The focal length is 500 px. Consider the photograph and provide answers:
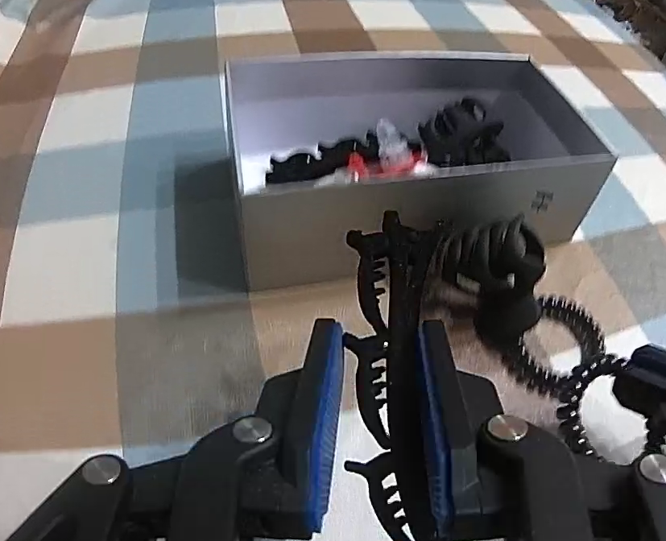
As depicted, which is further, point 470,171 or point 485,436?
point 470,171

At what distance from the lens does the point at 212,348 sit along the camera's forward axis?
20.8 centimetres

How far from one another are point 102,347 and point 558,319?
21.6 cm

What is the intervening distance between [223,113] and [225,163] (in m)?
0.049

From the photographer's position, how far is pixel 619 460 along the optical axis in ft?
0.604

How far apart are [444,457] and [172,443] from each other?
0.138 meters

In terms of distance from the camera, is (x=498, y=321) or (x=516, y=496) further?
(x=498, y=321)

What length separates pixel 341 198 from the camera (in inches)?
7.40

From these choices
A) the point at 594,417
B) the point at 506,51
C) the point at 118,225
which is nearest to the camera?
the point at 594,417

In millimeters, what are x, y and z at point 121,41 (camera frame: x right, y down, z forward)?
(-180, -183, 353)

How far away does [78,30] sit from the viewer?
361 mm

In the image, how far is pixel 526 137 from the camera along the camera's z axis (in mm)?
277

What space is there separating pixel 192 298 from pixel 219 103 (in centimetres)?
15.1

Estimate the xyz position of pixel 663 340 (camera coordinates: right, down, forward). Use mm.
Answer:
(177, 43, 224)

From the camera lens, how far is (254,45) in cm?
36.0

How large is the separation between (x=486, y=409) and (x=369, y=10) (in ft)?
1.390

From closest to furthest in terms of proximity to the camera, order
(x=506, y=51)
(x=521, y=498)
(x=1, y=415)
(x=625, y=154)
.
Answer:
(x=521, y=498) < (x=1, y=415) < (x=625, y=154) < (x=506, y=51)

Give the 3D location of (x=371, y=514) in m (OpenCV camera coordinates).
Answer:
(0.013, 0.093, 0.171)

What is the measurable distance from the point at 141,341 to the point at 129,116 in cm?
16.6

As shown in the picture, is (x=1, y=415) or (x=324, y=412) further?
(x=1, y=415)

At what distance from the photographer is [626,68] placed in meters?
0.413

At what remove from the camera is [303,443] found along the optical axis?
81mm

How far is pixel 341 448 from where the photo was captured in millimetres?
187
